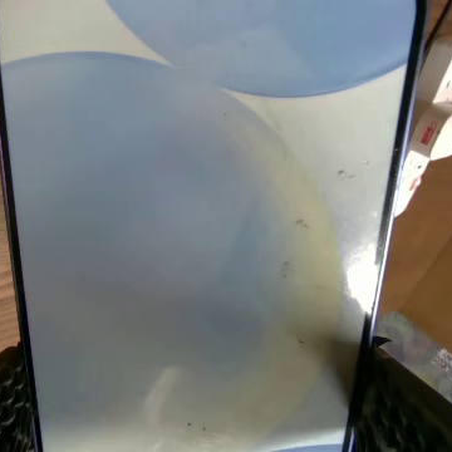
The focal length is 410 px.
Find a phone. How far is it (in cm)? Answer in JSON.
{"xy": [205, 114], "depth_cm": 7.3}
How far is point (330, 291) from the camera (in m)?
0.082
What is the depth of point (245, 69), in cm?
7.0
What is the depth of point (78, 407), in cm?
9.0
